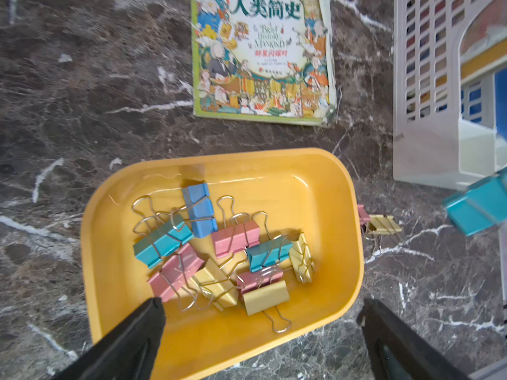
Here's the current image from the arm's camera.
Prompt: Pushing the white file organizer near (449,151) leftward: does that bring it nearer the image centre?
Response: Yes.

Prompt: Suppose two copies of the white file organizer near (449,151) slid sideways at the same speed in opposite directions. Which way, right or left, is the one that exits the photo first going?
Response: Right.

